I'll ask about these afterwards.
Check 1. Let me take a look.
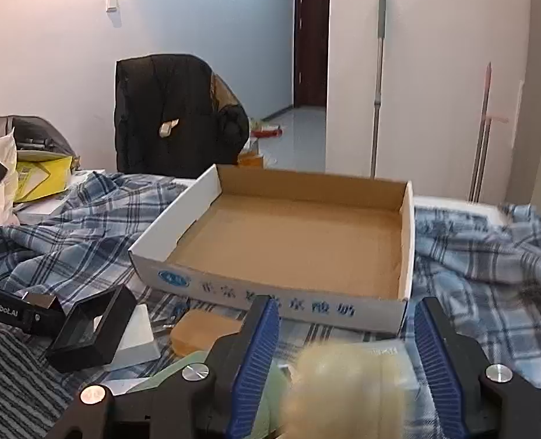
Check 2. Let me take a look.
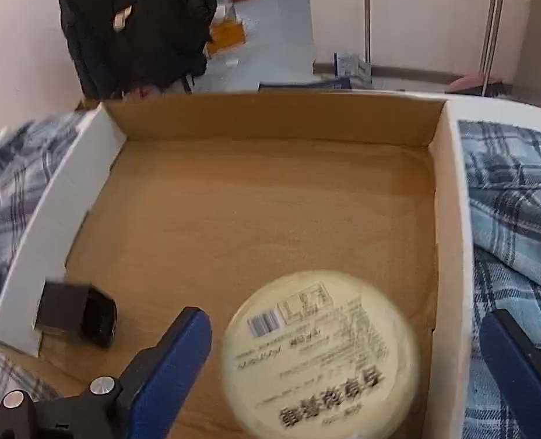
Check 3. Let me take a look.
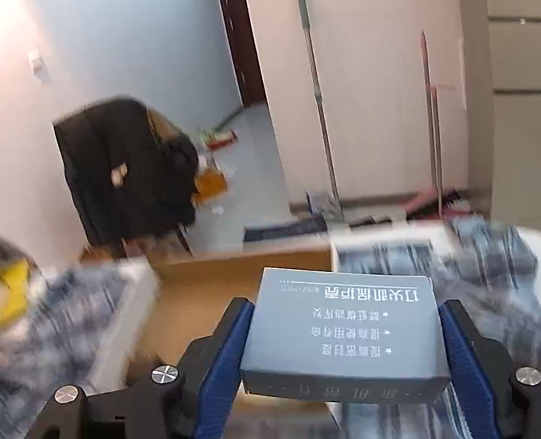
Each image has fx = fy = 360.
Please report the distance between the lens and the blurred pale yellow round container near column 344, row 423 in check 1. Around 8.2 cm.
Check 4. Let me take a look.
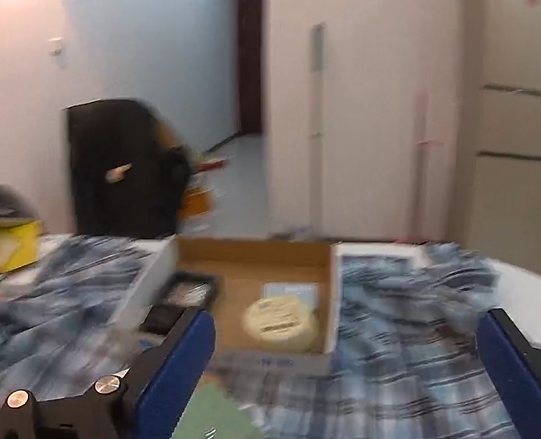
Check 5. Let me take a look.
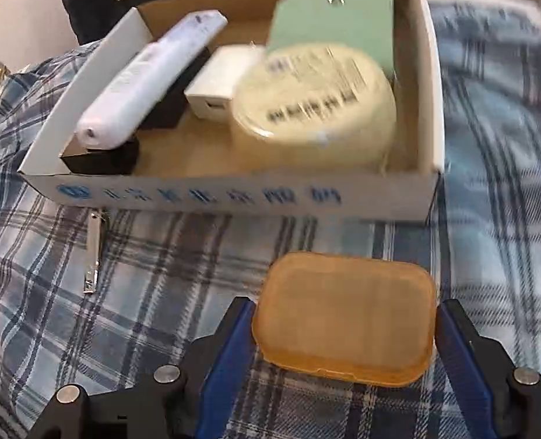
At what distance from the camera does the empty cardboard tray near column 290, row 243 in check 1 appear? Around 36.3 cm.
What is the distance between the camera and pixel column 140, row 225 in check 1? Around 41.6 cm.
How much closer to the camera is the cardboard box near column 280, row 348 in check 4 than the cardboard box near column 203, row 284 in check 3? 11.1 cm.
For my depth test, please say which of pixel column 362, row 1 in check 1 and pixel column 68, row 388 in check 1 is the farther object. Pixel column 362, row 1 in check 1.
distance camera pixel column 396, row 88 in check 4 Around 152.5 cm.
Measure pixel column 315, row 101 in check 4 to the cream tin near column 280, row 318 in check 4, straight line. Around 150.3 cm.
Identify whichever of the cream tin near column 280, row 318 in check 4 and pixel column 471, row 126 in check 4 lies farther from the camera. Pixel column 471, row 126 in check 4.
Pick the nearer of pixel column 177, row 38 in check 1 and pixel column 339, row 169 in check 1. Pixel column 339, row 169 in check 1.
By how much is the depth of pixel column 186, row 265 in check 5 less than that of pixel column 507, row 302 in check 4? 21.3 cm.
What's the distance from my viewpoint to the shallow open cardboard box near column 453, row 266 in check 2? Around 13.4 cm.
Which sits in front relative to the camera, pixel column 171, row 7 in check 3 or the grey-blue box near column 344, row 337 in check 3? The grey-blue box near column 344, row 337 in check 3.
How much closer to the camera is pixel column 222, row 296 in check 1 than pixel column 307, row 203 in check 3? 162.6 cm.
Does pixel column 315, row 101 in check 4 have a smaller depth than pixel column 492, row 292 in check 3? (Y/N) N.
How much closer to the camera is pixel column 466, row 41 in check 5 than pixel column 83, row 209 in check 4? 136.1 cm.
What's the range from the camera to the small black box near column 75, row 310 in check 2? Around 16.3 cm.
